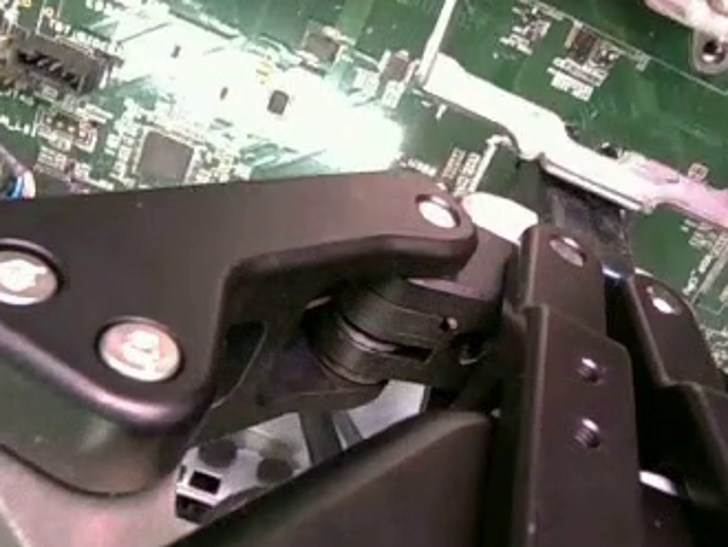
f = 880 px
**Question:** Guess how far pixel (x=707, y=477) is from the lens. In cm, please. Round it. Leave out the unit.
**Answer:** 9

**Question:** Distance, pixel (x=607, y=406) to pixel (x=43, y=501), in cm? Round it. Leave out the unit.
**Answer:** 5

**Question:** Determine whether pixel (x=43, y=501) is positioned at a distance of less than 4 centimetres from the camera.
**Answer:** no

